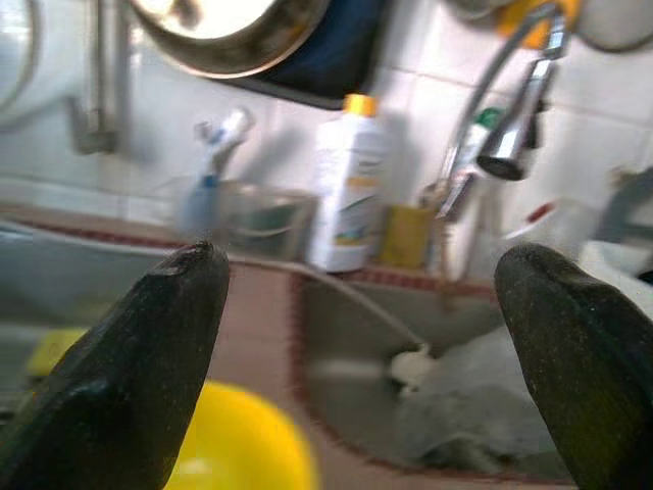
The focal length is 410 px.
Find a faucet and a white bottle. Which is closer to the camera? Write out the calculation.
Faucet: at (510, 123), depth ~ 38.4 cm
White bottle: at (348, 194), depth ~ 51.5 cm
Depths: 38.4 < 51.5
Answer: faucet
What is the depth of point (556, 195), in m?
0.64
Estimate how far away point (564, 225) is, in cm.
59.9
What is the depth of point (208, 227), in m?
0.56
